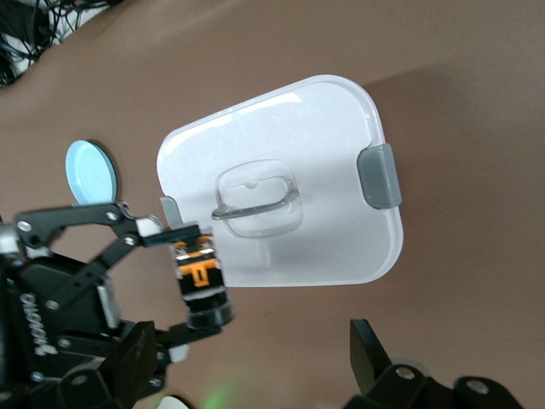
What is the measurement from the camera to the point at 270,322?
26.16 inches

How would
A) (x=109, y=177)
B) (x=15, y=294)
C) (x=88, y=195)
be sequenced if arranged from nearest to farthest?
(x=15, y=294) < (x=109, y=177) < (x=88, y=195)

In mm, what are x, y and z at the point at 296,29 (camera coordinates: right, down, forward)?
(33, -264, 491)

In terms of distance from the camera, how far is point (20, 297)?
0.726 feet

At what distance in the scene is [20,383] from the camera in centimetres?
22.3

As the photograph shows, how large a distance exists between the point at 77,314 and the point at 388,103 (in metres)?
0.432

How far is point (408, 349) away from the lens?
0.532 m

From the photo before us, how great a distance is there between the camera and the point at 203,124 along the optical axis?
1.395 feet

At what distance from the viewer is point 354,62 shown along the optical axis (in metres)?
0.463

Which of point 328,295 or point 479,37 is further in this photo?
point 328,295

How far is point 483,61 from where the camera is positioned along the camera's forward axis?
1.286ft

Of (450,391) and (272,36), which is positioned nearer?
(450,391)

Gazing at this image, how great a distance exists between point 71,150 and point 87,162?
0.054 meters

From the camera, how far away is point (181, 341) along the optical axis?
0.245 metres

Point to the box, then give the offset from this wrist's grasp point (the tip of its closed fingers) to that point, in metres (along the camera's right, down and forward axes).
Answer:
[324,137], offset (0.064, -0.133, 0.189)

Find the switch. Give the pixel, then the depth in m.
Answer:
[197, 274], 0.235 m

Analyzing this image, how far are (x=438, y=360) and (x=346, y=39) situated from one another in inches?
19.82

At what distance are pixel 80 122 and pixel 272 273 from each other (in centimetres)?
67.0

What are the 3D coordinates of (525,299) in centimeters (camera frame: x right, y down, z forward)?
(33.3, 12.4, 43.3)
